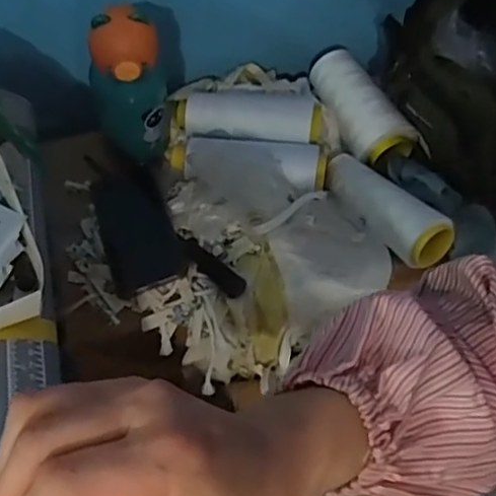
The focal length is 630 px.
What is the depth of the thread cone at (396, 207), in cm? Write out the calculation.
Edge pixels: (326, 172), (449, 250)
Actual span ≈ 16.0 cm
Span in pixels = √((449 − 326)² + (250 − 172)²) = 146 px
Depth = focal length × actual span / span in pixels = 630 × 16.0 / 146 = 69.0 cm
